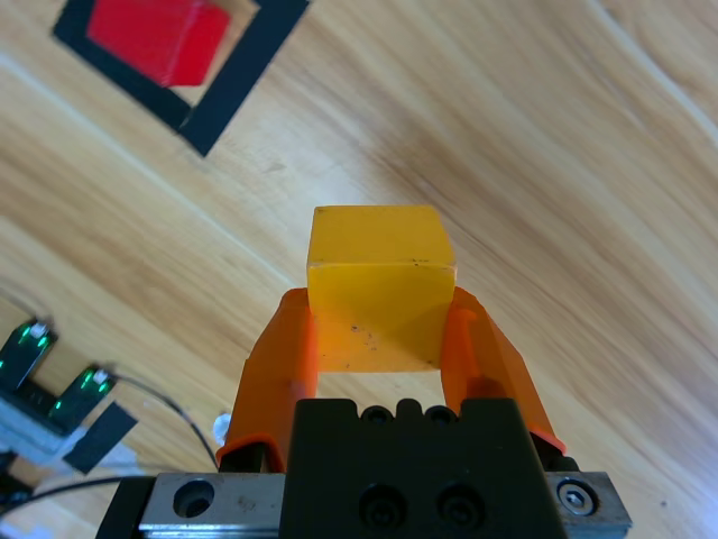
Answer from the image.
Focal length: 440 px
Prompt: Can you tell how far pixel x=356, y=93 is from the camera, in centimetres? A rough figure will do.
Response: 23 cm.

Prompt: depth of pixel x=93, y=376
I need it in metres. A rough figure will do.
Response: 0.31 m.

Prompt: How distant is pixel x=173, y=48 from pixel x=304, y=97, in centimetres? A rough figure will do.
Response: 7 cm.

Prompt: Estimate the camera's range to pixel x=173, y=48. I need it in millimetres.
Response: 194 mm.

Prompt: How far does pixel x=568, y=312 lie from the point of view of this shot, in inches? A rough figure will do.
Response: 11 in.

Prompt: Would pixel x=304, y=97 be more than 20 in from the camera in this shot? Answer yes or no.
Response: No.

